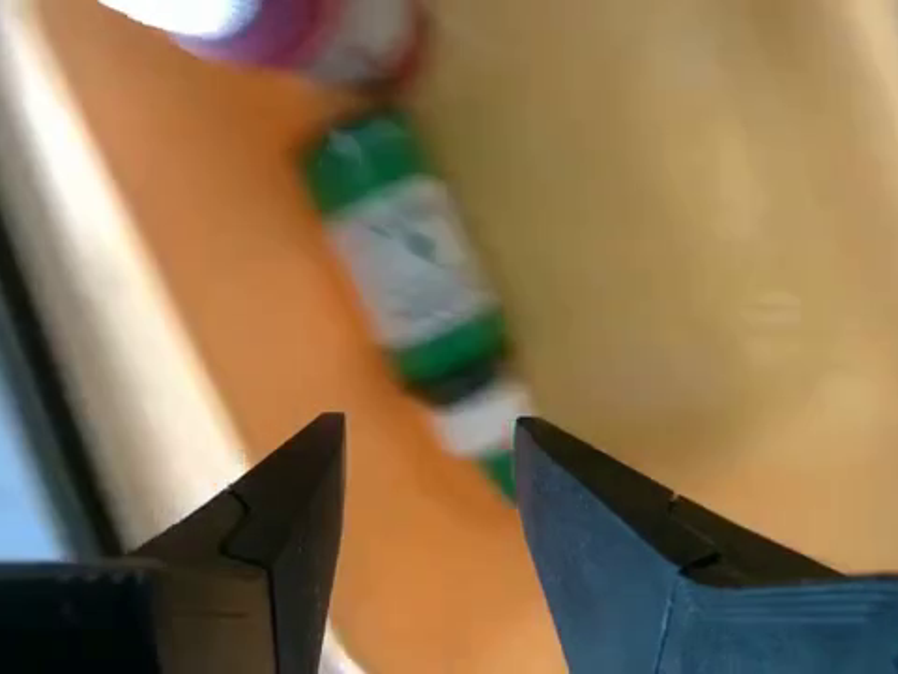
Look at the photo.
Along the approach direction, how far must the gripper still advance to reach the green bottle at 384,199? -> 7.0 centimeters.
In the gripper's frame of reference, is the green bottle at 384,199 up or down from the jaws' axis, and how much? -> 3.6 centimeters up.
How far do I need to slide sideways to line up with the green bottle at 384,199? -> 1.1 centimeters left.
